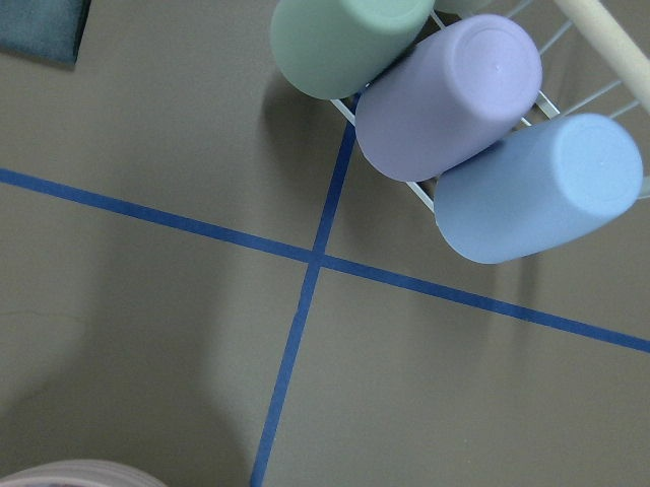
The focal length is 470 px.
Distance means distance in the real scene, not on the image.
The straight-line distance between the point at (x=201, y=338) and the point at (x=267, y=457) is 11 cm.
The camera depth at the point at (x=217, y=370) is 36 cm.
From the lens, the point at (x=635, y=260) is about 39 cm away.
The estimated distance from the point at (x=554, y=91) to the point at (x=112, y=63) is 35 cm.
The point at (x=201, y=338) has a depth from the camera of 36 cm.
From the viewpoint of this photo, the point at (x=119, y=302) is 35 cm away.
